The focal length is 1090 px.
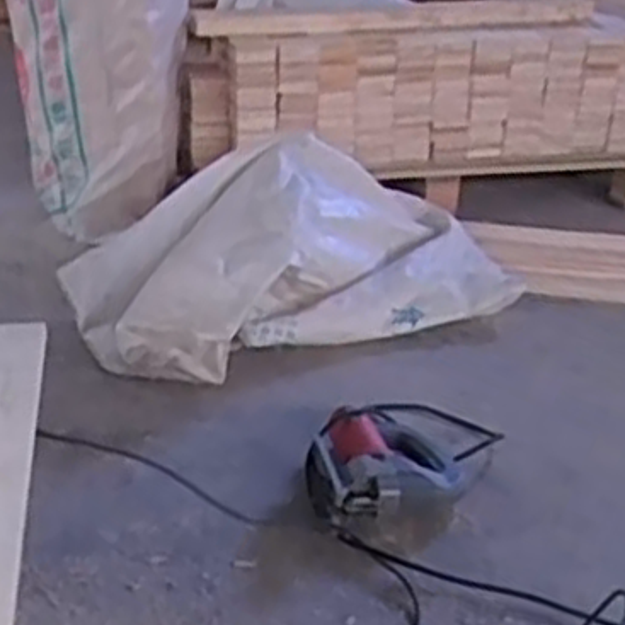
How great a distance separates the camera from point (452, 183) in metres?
2.326

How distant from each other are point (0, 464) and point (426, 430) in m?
0.842

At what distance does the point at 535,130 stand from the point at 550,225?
0.221 meters

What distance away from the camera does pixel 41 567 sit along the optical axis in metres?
1.357

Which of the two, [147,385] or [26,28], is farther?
[26,28]

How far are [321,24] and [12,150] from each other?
958mm

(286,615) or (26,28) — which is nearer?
(286,615)

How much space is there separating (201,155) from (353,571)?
3.921 ft

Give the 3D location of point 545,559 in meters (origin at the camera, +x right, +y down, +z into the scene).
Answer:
(0.297, 0.315, 1.389)

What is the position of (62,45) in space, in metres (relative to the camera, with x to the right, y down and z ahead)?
(-0.475, -0.503, 2.093)

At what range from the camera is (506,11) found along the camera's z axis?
7.680ft

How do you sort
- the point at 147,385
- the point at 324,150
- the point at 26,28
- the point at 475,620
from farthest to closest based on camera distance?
1. the point at 26,28
2. the point at 324,150
3. the point at 147,385
4. the point at 475,620

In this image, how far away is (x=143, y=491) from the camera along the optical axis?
148.4cm

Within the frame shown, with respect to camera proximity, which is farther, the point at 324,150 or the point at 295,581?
the point at 324,150

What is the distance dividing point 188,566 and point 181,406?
0.394m

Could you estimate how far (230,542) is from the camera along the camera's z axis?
4.585 feet

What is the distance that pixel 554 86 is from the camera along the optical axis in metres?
2.276

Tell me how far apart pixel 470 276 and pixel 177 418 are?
1.961 feet

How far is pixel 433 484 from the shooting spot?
1.453 meters

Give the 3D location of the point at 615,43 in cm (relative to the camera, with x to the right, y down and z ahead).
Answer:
(62.9, -55.6, 236.8)

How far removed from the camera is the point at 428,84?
220.7 centimetres

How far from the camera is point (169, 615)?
1281 millimetres

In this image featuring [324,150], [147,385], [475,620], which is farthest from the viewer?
[324,150]
